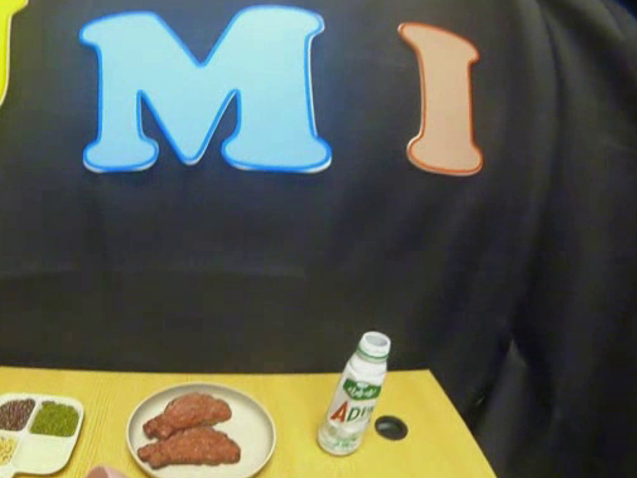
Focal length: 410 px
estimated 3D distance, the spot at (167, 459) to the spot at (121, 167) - 470 millimetres
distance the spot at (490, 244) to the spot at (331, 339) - 373 millimetres
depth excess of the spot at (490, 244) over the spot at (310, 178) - 134 millimetres
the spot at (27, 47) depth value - 455 millimetres
